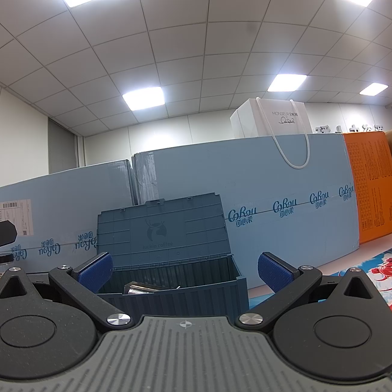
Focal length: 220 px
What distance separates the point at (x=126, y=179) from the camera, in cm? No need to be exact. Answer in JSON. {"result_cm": 39}
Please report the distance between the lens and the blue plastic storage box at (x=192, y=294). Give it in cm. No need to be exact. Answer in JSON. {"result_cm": 20}
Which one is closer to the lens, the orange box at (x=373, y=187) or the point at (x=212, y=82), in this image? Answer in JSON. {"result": "orange box at (x=373, y=187)"}
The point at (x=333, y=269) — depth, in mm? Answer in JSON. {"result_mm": 358}
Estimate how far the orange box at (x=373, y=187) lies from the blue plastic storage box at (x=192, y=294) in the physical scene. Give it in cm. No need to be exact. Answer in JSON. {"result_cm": 54}
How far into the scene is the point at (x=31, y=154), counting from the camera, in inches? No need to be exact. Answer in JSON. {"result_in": 94}
